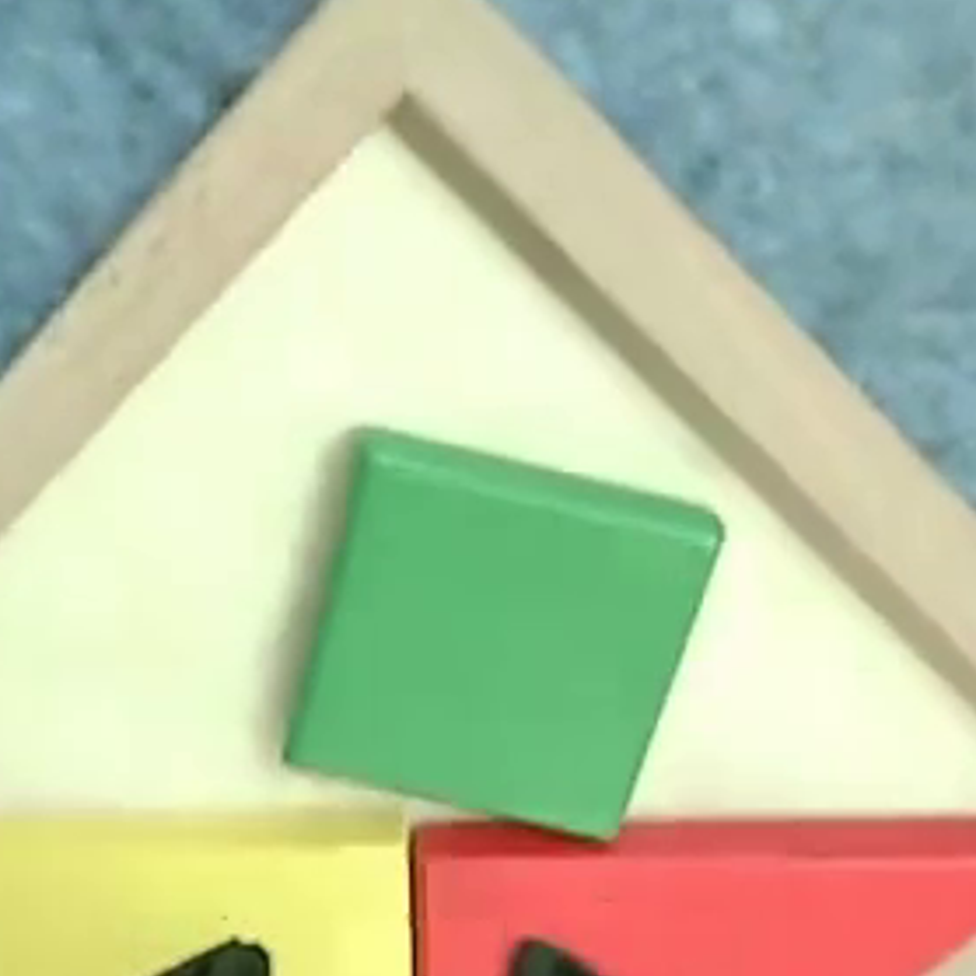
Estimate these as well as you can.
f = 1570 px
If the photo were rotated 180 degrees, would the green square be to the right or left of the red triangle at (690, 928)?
right
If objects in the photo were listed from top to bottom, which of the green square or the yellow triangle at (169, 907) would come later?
the yellow triangle
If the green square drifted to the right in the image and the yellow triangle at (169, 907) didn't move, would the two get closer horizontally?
no
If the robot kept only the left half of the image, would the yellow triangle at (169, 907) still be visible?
yes
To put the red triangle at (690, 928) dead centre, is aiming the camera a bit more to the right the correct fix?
yes
